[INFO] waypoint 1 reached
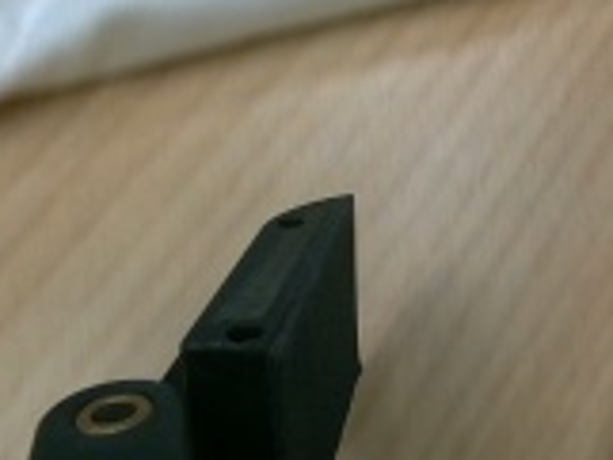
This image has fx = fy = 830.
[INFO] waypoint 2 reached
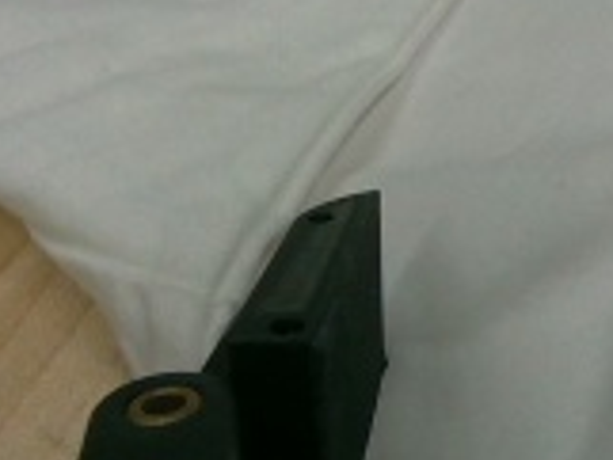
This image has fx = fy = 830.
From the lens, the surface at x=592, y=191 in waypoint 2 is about twelve centimetres away.
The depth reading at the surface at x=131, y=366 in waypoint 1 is twelve centimetres.
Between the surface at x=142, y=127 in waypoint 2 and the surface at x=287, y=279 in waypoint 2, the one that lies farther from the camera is the surface at x=142, y=127 in waypoint 2.
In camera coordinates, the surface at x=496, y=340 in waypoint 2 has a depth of eleven centimetres.
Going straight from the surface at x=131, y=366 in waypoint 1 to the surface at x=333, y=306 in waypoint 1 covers five centimetres.
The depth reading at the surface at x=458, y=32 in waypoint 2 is fourteen centimetres.
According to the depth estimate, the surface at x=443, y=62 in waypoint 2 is fourteen centimetres from the camera.
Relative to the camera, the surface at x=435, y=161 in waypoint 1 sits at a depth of thirteen centimetres.
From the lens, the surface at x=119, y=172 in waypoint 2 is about fourteen centimetres away.
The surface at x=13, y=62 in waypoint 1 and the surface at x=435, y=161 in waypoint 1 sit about seven centimetres from each other.
